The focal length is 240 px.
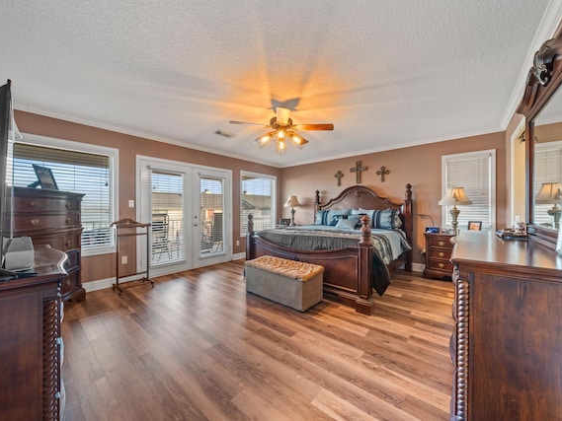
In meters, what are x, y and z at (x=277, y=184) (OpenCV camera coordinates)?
(-0.09, -0.69, 6.33)

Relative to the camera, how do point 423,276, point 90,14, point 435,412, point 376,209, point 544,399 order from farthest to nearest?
point 376,209 → point 423,276 → point 90,14 → point 435,412 → point 544,399

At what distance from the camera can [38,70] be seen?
2186 millimetres

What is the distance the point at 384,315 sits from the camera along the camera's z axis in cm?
247

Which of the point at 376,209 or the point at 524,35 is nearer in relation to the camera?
the point at 524,35

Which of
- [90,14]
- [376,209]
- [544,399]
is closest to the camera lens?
[544,399]

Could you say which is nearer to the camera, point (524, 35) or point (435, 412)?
point (435, 412)

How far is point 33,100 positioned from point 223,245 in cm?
346

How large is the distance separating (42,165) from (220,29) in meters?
3.06

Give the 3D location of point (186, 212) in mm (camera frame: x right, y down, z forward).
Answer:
(-1746, 37, 4410)

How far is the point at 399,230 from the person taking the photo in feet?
13.6

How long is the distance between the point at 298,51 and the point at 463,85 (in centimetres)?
178

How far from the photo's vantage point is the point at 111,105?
2.91 meters

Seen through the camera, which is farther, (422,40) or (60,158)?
(60,158)

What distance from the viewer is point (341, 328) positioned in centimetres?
223

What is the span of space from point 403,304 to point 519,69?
2.56m

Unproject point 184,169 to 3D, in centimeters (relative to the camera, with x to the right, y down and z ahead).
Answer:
(-176, -76, 436)

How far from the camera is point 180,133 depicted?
3.89 meters

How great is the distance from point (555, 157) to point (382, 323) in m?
1.84

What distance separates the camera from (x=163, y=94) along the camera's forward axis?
2590 mm

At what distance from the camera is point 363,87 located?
2.38 metres

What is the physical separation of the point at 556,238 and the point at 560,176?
368 mm

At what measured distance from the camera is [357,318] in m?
2.42
